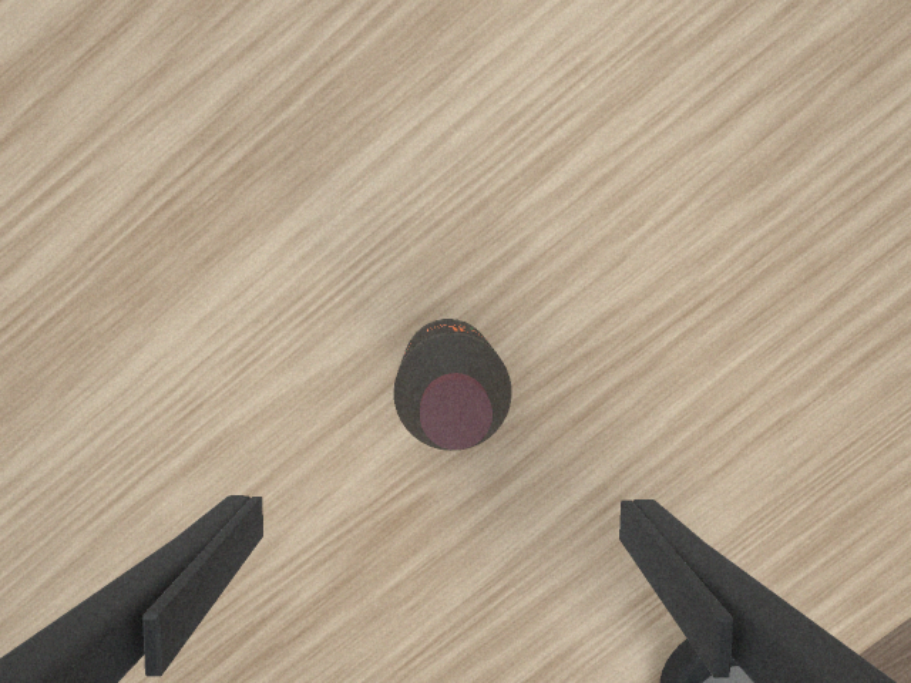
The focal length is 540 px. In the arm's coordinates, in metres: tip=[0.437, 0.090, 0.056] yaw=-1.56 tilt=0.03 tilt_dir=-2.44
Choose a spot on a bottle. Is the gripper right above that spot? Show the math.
Bottle: pixel (454, 393)
Where the gripper would land: (438, 405)
Gap right in the picture ≈ 0.007 m
Gap up in the picture ≈ 0.006 m
Picture right, in the arm's axes = (cos(yaw), sin(yaw)) = (cos(-1.56), sin(-1.56)) = (0.011, -1.000)
Picture up, in the arm's axes = (-sin(yaw), cos(yaw)) = (1.000, 0.011)
Move = gap right × picture right + gap up × picture up = 0.007 × (0.011, -1.000) + 0.006 × (1.000, 0.011) = (0.006, -0.007) m
New position = tip + move = (0.437, 0.090) + (0.006, -0.007) = (0.443, 0.083) m
Length of the move = √(0.006² + (-0.007)²) = 0.009 m
Lined up (within 0.02 m)? 0.009 < 0.02, so yes
